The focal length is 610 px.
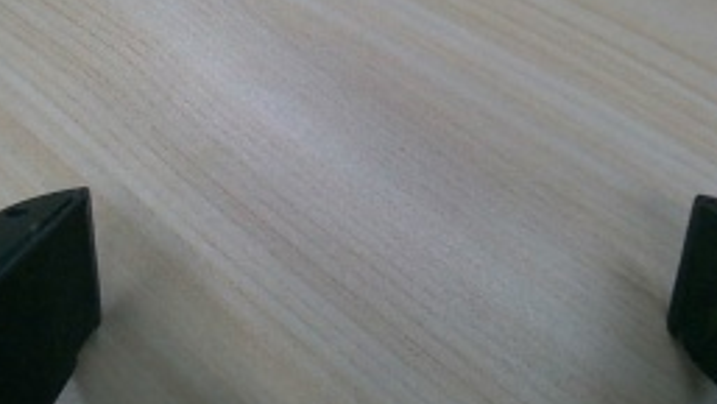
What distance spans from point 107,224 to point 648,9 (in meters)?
0.12

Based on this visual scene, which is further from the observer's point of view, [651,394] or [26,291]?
[651,394]

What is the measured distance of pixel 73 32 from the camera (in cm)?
11.9

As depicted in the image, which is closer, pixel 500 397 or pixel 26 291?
pixel 26 291

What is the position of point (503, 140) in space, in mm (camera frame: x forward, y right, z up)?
(115, 27, 12)

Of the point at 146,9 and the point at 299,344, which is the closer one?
the point at 299,344

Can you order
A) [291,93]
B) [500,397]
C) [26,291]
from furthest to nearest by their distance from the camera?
[291,93] > [500,397] > [26,291]

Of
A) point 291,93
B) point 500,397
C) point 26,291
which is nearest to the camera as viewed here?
point 26,291

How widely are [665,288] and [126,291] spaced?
0.294 feet

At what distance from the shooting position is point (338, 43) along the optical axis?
0.12 meters

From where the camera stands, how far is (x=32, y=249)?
0.06 metres

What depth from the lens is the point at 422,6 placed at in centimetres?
12.7

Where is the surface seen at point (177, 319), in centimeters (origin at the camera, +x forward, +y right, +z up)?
(9.8, -2.9, -1.9)

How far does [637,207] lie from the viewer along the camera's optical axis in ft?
0.36

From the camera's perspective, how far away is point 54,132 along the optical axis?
11.0cm

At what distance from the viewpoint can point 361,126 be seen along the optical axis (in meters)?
0.11

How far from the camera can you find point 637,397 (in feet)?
0.32

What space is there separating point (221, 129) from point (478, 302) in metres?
0.06

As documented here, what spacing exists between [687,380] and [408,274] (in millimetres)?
46

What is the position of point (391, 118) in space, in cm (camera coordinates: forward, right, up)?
(11.5, 0.6, 1.6)

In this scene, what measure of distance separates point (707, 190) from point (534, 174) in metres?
0.03

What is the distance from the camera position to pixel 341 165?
0.363 ft
